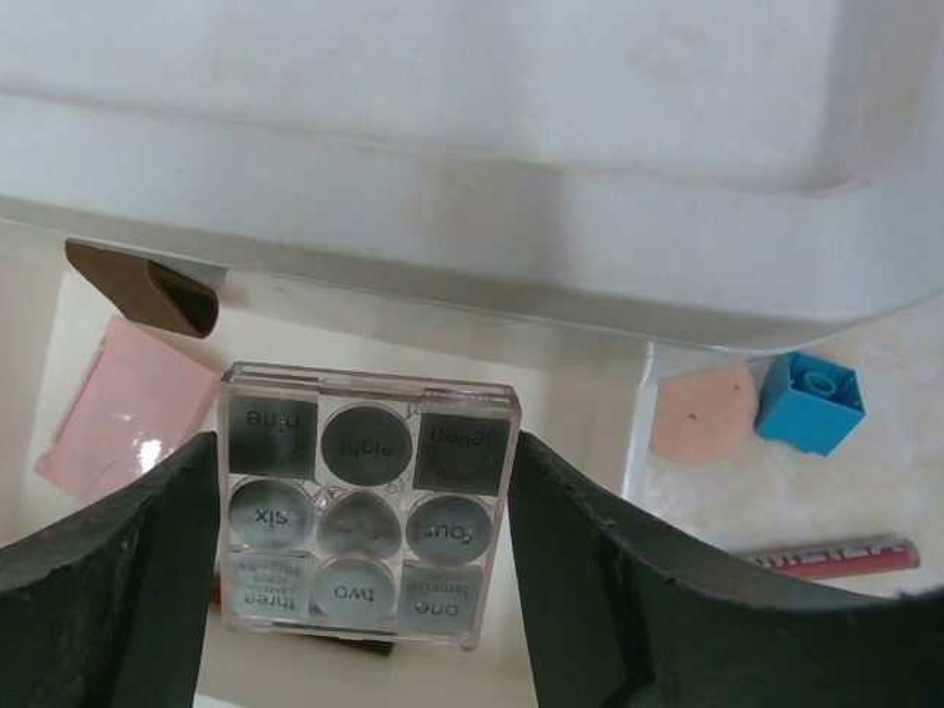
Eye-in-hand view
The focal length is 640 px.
Turning the photo upside down by spinning it 180 degrees, on which side would the peach sponge appear, left or right?
left
Swinging the camera right or left would put the peach sponge closer to the centre of view. Which is it?
right
To bring the blue block at (809, 400) within the gripper's grasp, should the gripper travel toward the camera image's left side?
no
